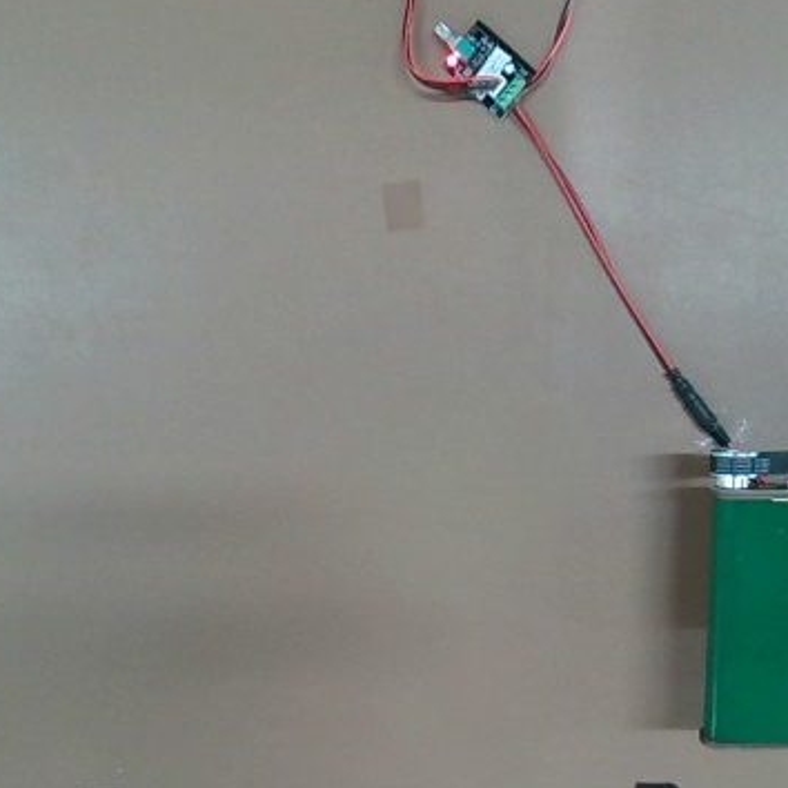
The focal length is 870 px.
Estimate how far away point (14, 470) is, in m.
0.583
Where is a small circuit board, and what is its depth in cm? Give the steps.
Position in the image: (479, 54)
Endpoints: (446, 24), (520, 98)
Apparent size = √((520 - 446)² + (98 - 24)²) = 105 px
Real size ≈ 6.5 cm
Depth = focal length × real size / apparent size = 870 × 6.5 / 105 = 53.9 cm
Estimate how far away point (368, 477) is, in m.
0.573
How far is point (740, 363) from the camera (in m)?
0.552
